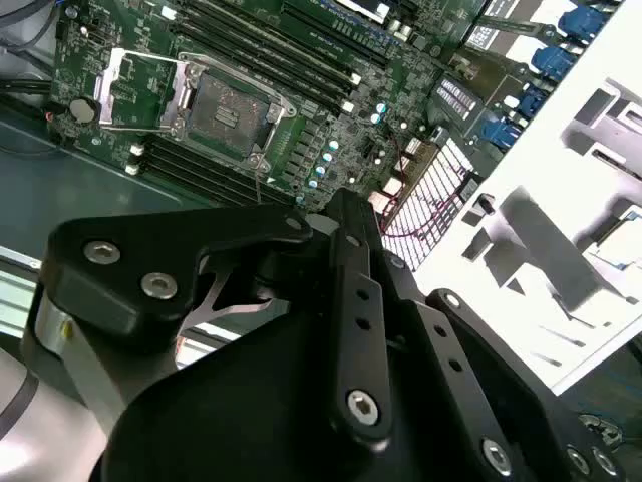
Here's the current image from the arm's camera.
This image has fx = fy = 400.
Of the point at column 469, row 425 and the point at column 171, row 55, the more remote from the camera is the point at column 171, row 55.
From where the picture was taken, the socket at pixel column 228, row 109 is about thirty-three centimetres away.
The point at column 605, row 164 lies at roughly thirty-six centimetres from the camera.
For the point at column 498, row 358 versus the point at column 556, row 111, the deeper object is the point at column 556, row 111.
The real-world distance between the socket at pixel column 228, row 109 and the point at column 212, row 237 is approximately twenty-seven centimetres.
Measured from the camera, the farther of the point at column 212, row 237 and the point at column 375, row 219 is the point at column 375, row 219.
